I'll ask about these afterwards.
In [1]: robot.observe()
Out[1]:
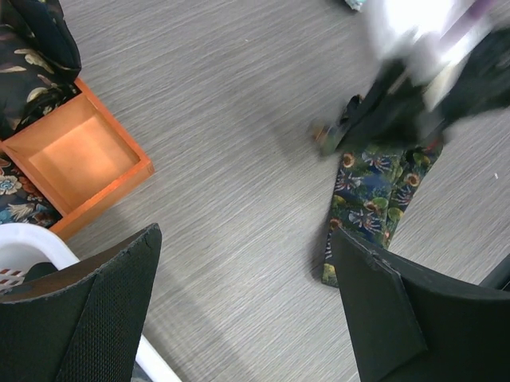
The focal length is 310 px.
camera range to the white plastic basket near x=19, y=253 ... 22.0 cm
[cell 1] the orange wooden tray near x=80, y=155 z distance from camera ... 32.2 cm
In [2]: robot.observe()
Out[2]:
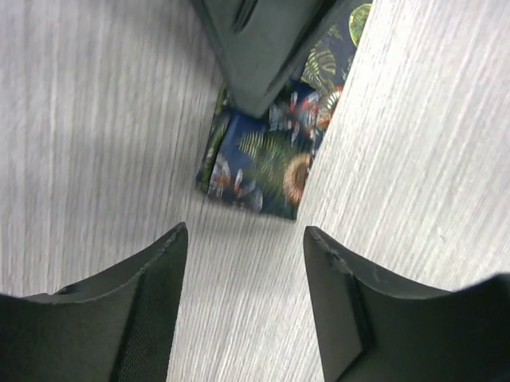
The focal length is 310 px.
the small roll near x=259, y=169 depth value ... 12.7 cm
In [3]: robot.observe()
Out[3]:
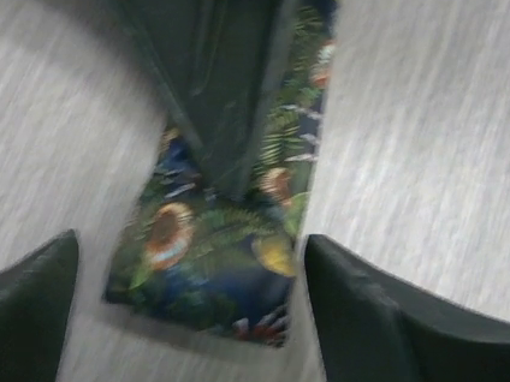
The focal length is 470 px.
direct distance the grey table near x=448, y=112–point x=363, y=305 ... 10.8 cm
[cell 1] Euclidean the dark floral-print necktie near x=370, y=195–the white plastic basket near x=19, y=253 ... 35.2 cm
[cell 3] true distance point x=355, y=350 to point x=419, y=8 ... 14.2 cm
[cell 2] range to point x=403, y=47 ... 14.7 cm
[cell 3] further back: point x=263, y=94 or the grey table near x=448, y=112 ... The grey table near x=448, y=112
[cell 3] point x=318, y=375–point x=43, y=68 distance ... 15.1 cm
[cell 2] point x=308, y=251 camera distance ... 14.2 cm
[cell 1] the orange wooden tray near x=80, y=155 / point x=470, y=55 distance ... 35.2 cm
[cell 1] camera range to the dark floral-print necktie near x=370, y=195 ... 38.3 cm
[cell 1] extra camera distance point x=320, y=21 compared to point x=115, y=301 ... 32.7 cm
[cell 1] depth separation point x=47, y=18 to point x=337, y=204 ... 13.6 cm
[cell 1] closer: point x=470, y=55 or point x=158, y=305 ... Point x=470, y=55
